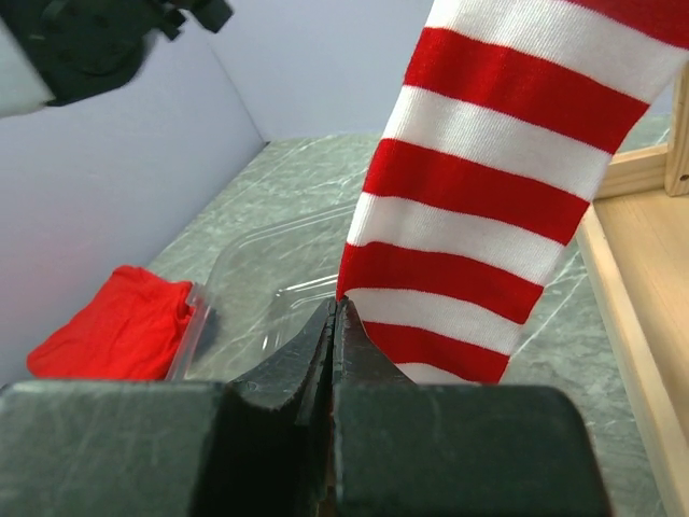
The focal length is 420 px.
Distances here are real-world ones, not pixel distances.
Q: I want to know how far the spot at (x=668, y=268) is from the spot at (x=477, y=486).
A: It comes to 0.459 meters.
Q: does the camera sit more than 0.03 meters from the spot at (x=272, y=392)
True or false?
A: true
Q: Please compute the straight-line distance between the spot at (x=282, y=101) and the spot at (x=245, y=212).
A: Best guess: 0.287 meters.
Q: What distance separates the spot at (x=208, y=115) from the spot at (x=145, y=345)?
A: They're about 0.566 meters apart.
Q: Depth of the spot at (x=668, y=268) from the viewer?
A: The depth is 0.389 meters.
